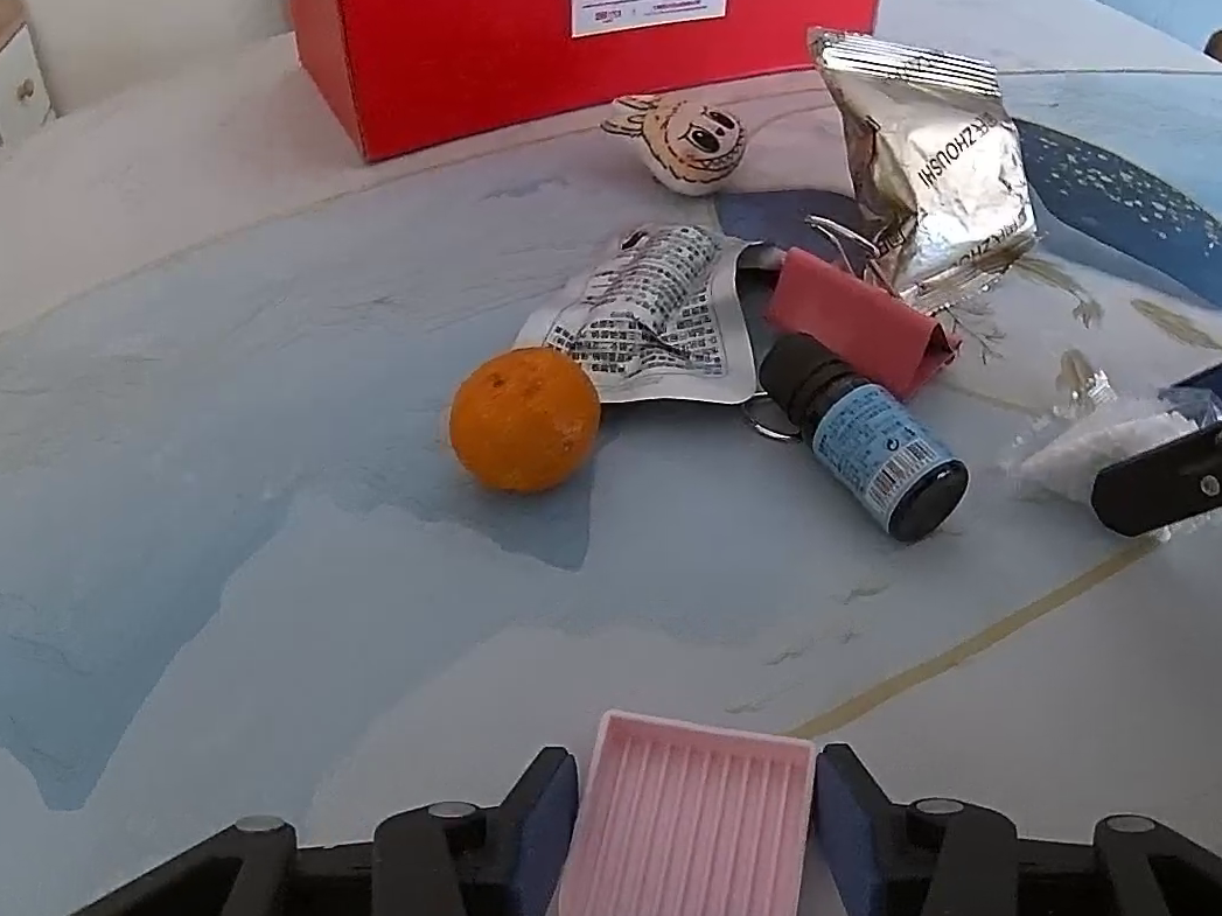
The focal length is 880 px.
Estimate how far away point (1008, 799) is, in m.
0.167
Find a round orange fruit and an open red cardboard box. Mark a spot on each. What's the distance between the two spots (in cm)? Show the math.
Round orange fruit: pixel (526, 419), depth ≈ 19.5 cm
Open red cardboard box: pixel (588, 40), depth ≈ 33.9 cm
Offset in the image plane ≈ 20.0 cm
Depth offset = 33.9 - 19.5 = 14.4 cm
Distance = √(offset in the image plane² + depth offset²) = √(20.0² + 14.4²) = 24.6 cm
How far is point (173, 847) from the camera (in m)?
0.154
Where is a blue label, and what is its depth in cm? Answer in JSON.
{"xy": [868, 442], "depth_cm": 20.0}
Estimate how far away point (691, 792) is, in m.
0.154
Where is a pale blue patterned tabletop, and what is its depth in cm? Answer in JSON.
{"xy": [156, 542], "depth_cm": 20.6}
